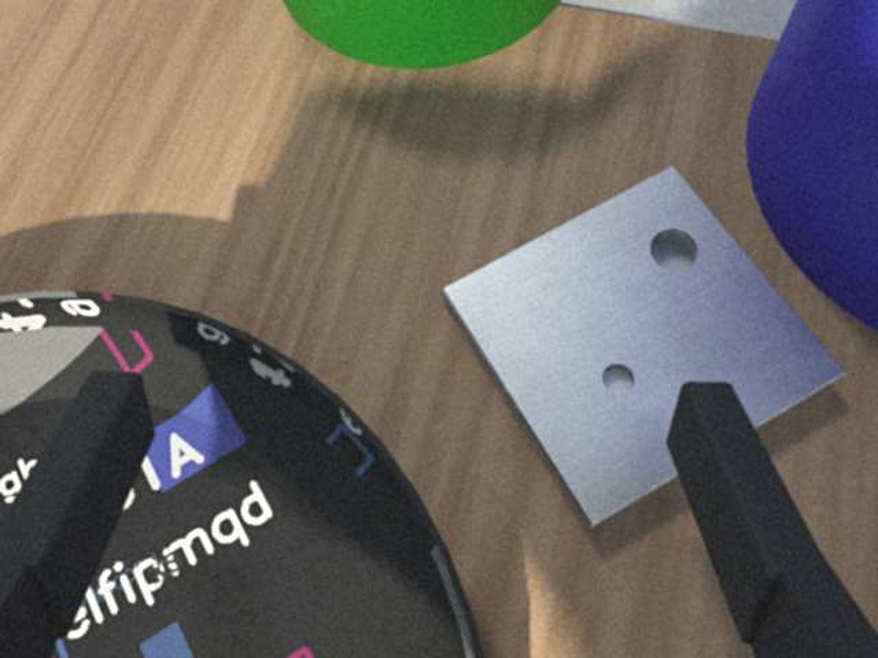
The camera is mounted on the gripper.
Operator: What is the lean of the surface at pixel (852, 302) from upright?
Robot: 1 deg
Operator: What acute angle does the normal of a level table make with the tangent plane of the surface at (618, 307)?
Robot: 90 deg
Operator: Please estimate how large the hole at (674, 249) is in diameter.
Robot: 0.4 inches
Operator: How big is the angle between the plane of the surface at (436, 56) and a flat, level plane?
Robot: 87 deg
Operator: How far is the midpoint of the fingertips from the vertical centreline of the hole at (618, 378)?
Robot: 1.7 inches
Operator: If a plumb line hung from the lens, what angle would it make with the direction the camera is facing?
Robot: 23 deg
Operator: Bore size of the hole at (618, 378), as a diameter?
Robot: 0.3 inches
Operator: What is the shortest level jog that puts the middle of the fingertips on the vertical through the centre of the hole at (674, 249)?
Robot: 2.8 inches
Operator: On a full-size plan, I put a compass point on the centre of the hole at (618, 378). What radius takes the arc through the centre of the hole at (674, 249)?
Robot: 1.3 inches
